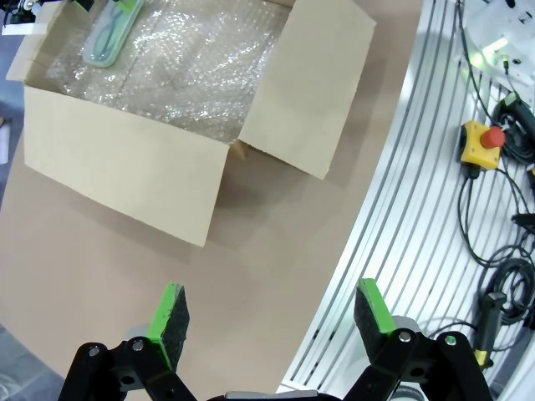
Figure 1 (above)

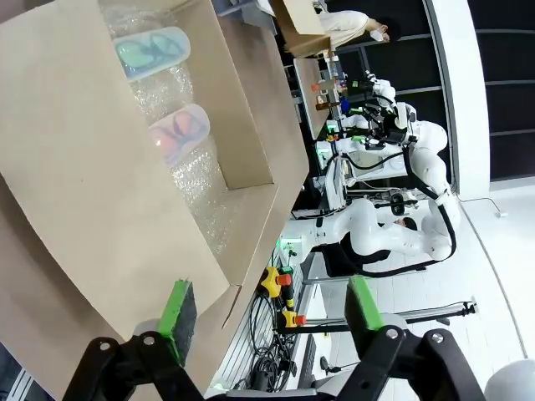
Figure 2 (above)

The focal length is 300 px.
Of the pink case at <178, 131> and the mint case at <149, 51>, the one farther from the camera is the pink case.
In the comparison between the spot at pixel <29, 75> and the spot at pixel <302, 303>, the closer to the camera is the spot at pixel <29, 75>.
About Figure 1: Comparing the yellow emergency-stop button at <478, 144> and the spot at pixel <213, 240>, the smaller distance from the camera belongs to the spot at pixel <213, 240>.
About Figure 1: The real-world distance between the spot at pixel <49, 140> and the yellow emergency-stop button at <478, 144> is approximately 723 mm.
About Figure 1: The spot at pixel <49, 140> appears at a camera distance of 349 mm.
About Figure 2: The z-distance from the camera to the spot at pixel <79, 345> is 235 mm.
